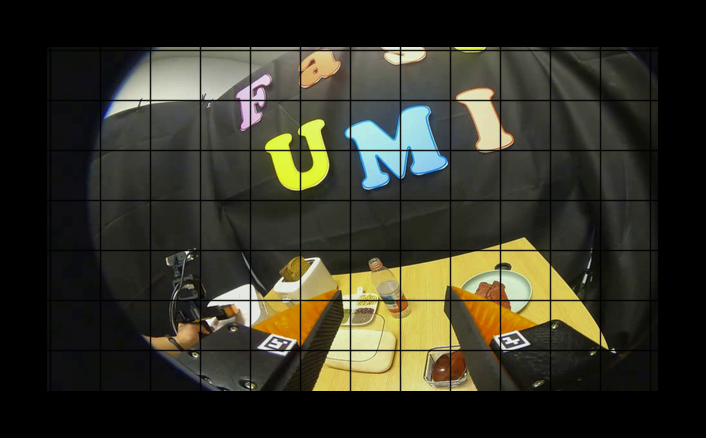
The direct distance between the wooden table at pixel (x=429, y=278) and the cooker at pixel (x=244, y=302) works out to 64.3cm.
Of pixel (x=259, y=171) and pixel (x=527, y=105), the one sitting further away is pixel (x=259, y=171).
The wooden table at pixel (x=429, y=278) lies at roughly 62.8cm from the camera.
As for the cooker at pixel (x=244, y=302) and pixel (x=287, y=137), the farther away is pixel (x=287, y=137).
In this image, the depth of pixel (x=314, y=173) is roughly 87.2cm.
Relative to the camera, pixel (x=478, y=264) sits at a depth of 57.3cm.
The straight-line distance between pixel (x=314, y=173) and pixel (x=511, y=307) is 88.5cm.
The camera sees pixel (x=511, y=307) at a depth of 33.9cm.
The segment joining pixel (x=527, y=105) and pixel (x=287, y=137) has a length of 105.5cm.
